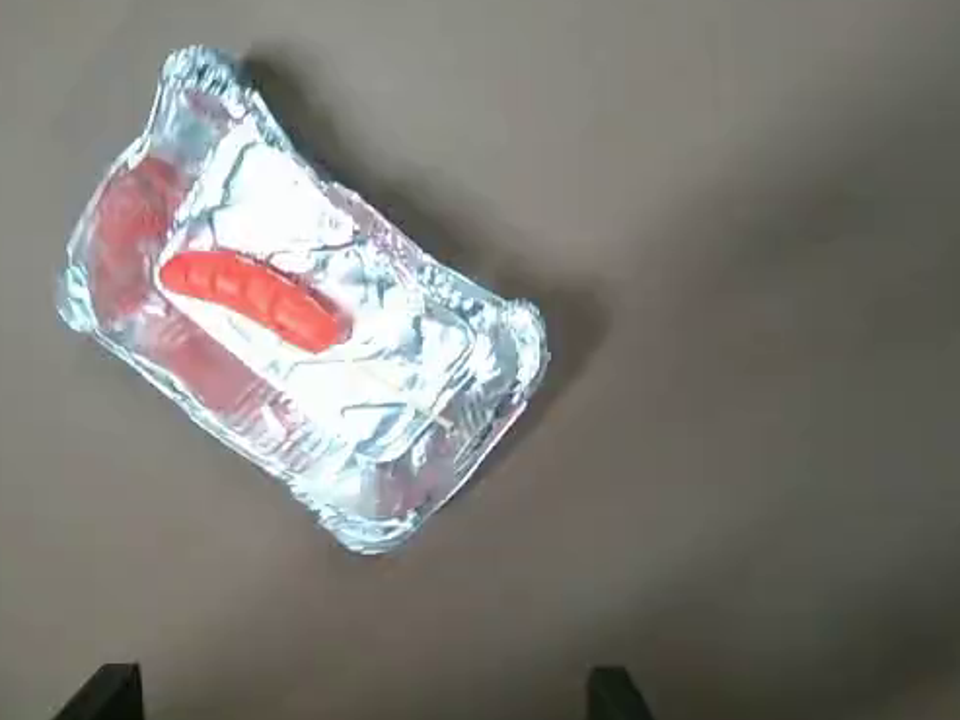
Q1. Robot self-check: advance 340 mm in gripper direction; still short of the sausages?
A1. no

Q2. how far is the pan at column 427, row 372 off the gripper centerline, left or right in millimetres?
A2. 13 mm to the right

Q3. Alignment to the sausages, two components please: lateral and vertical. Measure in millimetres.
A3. 82 mm to the left, then 89 mm up

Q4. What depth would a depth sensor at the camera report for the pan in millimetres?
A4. 396 mm

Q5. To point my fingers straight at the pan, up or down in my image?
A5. up

